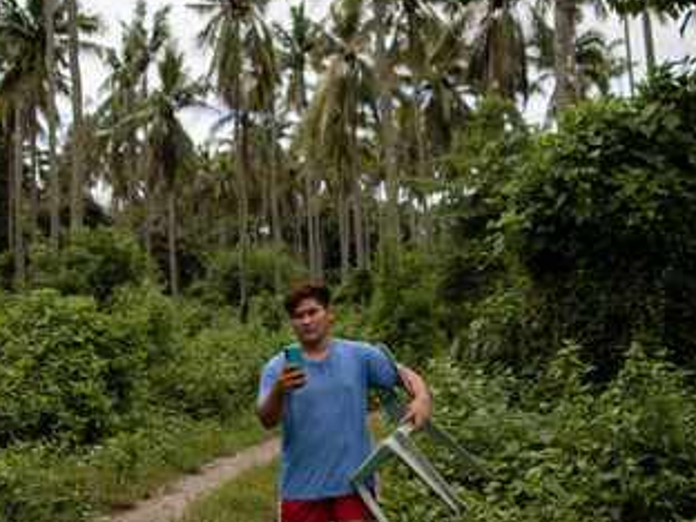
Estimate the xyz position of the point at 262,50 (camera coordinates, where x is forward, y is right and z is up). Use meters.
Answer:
(27.26, -2.94, 7.21)

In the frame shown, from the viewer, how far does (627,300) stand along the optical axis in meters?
7.21

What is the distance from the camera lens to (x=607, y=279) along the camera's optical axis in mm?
7368

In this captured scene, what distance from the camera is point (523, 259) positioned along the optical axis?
7.92 metres

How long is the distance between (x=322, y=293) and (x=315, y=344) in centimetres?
26

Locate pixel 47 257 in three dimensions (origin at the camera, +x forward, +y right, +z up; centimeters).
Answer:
(1606, -602, 8)

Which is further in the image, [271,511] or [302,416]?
[271,511]

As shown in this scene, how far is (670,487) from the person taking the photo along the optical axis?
482 centimetres

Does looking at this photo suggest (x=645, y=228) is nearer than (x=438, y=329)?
Yes

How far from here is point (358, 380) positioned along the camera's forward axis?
3.96 metres

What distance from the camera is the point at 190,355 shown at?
43.0 ft

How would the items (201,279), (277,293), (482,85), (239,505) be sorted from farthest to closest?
(201,279) > (277,293) > (482,85) > (239,505)

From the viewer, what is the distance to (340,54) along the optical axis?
27067mm

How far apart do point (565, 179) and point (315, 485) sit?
4343 mm

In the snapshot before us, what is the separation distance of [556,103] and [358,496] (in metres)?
11.7

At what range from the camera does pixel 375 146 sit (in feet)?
130

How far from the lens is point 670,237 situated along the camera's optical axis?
277 inches

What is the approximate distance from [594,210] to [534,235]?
25.4 inches

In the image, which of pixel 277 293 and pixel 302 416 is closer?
pixel 302 416

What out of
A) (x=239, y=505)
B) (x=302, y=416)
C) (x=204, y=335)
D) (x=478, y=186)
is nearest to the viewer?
(x=302, y=416)

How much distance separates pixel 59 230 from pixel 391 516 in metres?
16.3

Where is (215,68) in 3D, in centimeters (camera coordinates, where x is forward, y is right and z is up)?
(2777, -462, 673)

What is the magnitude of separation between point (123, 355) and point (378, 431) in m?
3.39
